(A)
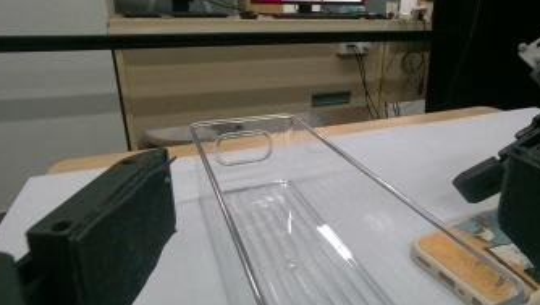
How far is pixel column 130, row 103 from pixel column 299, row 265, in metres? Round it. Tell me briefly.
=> Approximately 1.3 metres.
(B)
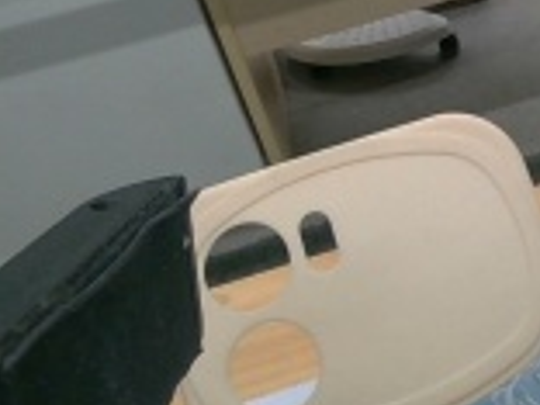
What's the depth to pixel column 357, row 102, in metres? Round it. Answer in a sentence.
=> The depth is 1.8 metres.
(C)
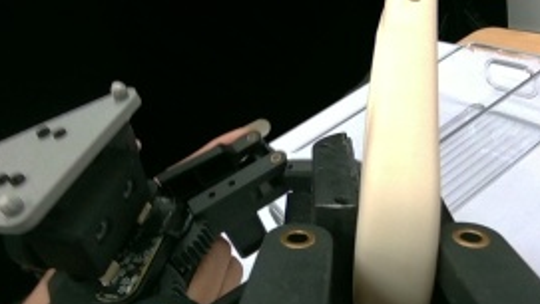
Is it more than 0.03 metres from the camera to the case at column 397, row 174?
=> Yes.
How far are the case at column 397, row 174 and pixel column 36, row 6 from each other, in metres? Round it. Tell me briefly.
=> roughly 1.1 metres
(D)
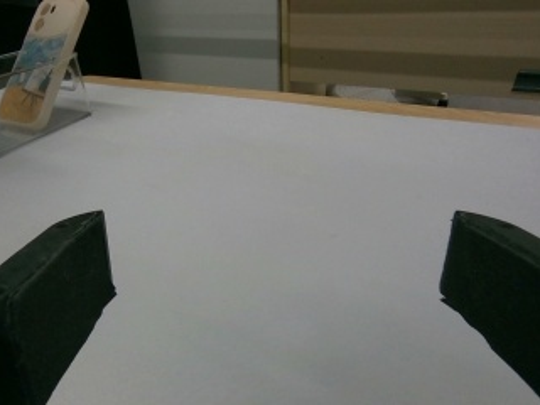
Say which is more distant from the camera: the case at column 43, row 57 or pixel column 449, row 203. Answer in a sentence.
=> That's the case at column 43, row 57.
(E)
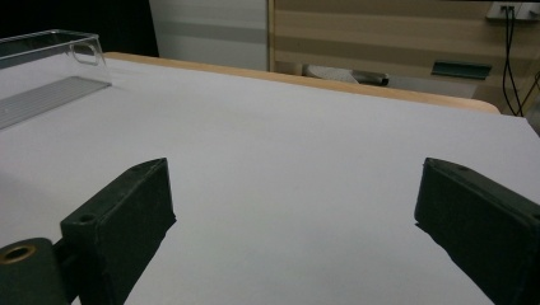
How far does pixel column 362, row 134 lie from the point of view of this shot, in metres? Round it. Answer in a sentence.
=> Its depth is about 0.3 metres.
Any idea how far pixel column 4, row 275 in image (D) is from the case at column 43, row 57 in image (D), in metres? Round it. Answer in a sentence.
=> I'd say 0.4 metres.
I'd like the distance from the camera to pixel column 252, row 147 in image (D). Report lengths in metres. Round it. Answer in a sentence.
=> Its depth is about 0.4 metres.
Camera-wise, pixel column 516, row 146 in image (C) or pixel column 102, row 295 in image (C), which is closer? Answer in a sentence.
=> Pixel column 102, row 295 in image (C) is closer.
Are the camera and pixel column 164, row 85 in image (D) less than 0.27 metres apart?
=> No.
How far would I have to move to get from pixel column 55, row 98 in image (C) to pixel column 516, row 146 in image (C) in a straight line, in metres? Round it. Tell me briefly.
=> 1.0 metres
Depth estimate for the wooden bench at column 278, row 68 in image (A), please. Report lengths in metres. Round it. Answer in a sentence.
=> The wooden bench at column 278, row 68 in image (A) sits about 1.5 metres away.
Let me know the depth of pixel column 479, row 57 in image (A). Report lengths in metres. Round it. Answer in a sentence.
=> It's about 1.4 metres away.
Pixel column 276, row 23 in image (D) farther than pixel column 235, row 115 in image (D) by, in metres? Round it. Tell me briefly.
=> Estimated 1.0 metres.
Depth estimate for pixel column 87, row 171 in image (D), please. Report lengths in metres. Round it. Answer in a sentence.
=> It's roughly 0.3 metres from the lens.
